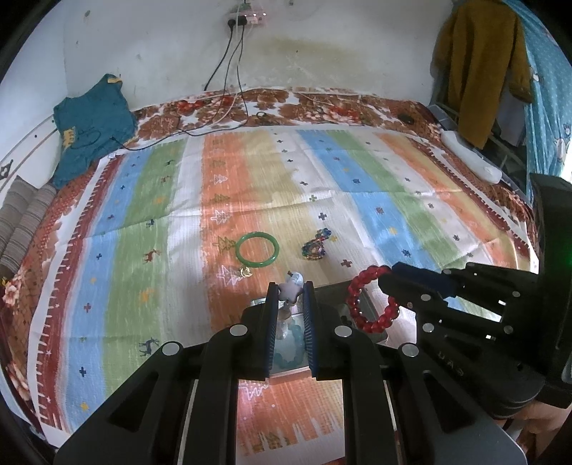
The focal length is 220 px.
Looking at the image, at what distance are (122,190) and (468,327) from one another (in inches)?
25.55

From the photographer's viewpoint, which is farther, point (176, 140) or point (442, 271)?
point (176, 140)

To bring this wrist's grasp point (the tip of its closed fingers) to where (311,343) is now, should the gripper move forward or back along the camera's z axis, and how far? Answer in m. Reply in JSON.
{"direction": "back", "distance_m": 0.057}

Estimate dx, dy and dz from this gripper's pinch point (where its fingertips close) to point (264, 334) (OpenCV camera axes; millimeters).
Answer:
(-9, 1, -56)

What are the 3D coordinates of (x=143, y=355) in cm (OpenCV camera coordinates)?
(-19.5, 15.8, 21.1)

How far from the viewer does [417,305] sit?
11.5 cm

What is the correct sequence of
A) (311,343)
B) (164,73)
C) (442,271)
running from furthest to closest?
1. (164,73)
2. (442,271)
3. (311,343)

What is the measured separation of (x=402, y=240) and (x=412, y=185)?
0.811 ft

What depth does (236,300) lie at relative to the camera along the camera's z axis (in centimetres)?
29.1

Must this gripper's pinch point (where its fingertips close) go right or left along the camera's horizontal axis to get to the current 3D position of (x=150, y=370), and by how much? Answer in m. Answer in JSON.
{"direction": "left", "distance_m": 0.044}

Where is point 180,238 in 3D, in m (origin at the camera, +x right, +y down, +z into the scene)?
(-0.191, 0.004, 0.351)

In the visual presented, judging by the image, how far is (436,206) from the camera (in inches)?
19.51

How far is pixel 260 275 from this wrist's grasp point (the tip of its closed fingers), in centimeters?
20.2

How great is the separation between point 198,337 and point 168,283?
0.330 feet

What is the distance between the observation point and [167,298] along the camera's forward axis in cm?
27.5

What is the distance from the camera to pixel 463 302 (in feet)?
0.999

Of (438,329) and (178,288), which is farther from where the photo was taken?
(178,288)

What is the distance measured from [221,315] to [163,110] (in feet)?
3.005

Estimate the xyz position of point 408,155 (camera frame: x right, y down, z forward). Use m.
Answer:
(0.438, -0.299, 0.691)

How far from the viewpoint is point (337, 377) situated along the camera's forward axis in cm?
6.2

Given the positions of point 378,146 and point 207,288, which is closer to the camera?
point 207,288

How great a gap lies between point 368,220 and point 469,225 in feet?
1.129

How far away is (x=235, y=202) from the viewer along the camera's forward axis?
16.91 inches

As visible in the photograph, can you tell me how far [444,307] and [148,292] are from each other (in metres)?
0.356

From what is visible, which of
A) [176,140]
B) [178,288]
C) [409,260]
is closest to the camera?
[178,288]

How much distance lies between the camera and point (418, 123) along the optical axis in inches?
35.07

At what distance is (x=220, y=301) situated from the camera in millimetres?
284
